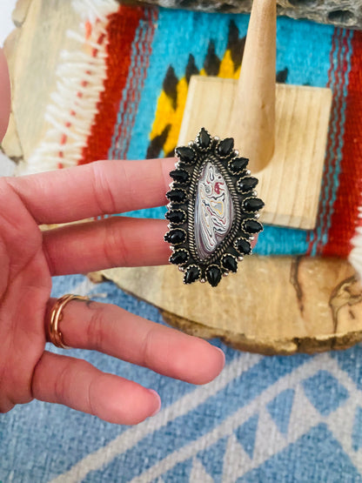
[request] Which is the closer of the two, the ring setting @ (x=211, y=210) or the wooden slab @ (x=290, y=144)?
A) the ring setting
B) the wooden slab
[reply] A
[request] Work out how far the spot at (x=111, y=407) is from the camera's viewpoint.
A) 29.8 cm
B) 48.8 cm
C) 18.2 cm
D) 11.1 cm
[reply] A
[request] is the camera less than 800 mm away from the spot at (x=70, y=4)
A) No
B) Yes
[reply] B
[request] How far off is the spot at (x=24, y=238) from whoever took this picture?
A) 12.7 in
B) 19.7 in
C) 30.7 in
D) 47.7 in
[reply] A
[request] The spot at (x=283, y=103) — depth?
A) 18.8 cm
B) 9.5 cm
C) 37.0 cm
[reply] C
